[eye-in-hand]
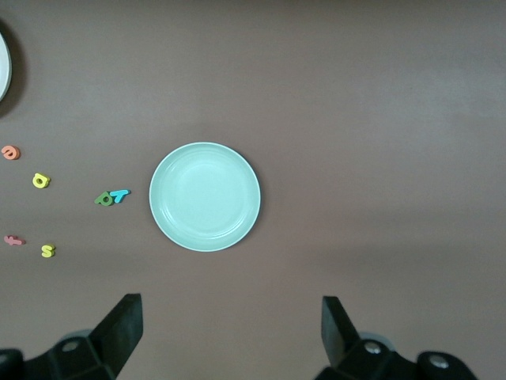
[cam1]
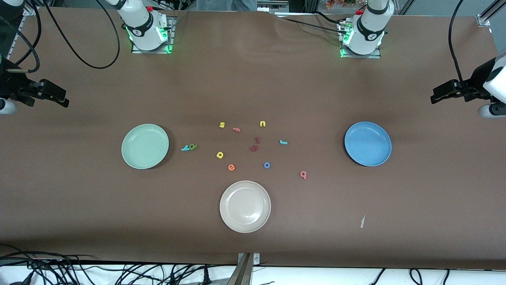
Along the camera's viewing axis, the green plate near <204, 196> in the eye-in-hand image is 56.5 centimeters out.
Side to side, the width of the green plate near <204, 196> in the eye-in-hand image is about 19.9 centimeters.
